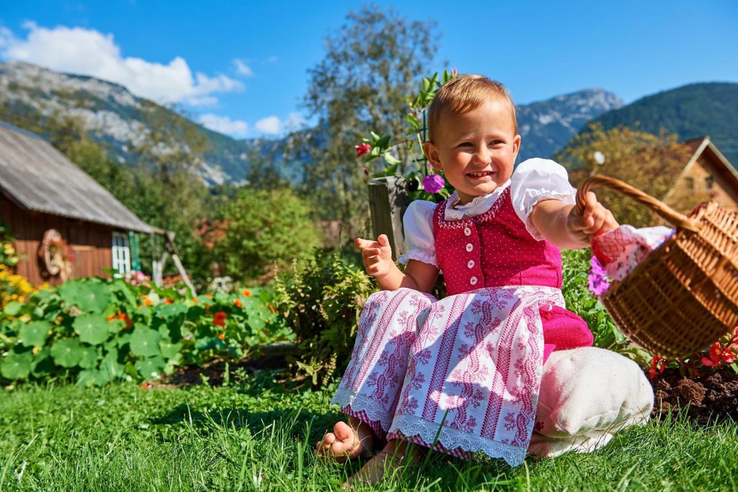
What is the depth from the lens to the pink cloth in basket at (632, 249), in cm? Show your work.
Edges: (607, 276), (665, 226)
Real span parallel to the image plane: about 17.7 cm
Span in the image = sqrt((665 - 607)^2 + (276 - 226)^2) = 77 px
Focal length: about 530 px
Depth = focal length * real span / span in the image = 530 * 17.7 / 77 = 121.8 cm
